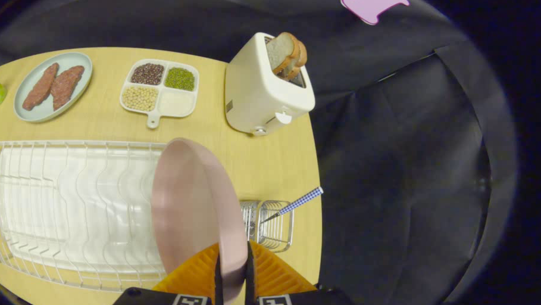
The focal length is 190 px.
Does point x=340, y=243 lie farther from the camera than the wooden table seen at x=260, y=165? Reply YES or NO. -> YES
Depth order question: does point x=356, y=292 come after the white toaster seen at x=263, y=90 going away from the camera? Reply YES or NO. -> YES
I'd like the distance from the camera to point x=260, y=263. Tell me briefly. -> 101 mm, roughly.
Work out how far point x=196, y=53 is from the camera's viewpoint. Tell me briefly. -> Estimated at 488 mm.
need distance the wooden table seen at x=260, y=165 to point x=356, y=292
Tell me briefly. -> Around 952 mm.
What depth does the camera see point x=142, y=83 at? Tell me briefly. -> Looks like 318 mm.
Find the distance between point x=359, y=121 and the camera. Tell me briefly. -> Approximately 826 mm.
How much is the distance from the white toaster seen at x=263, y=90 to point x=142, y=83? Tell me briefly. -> It comes to 261 mm.
